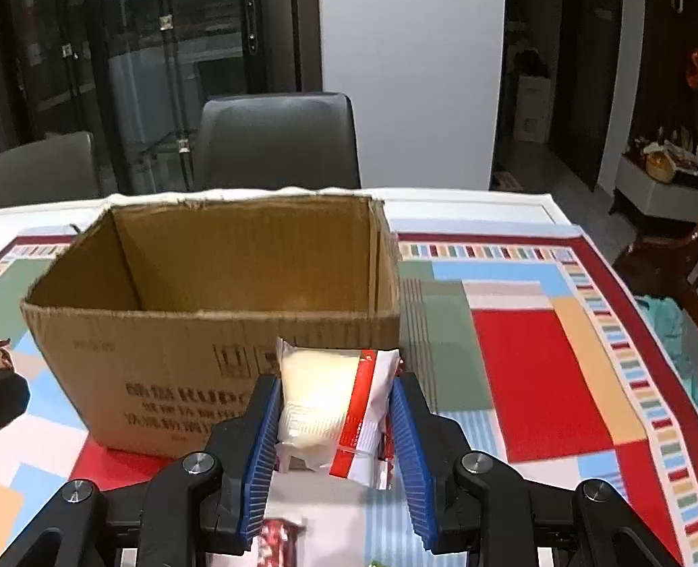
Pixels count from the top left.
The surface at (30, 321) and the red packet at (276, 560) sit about 21.0 cm from each other.
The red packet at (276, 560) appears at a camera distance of 21.1 cm.
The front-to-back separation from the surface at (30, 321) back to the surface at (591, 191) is 222.8 cm.
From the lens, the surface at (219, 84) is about 135.5 cm away.
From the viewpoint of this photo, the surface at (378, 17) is 109.2 cm away.
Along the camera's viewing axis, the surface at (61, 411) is 30.8 cm out.
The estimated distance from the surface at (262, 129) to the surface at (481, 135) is 79.4 cm.
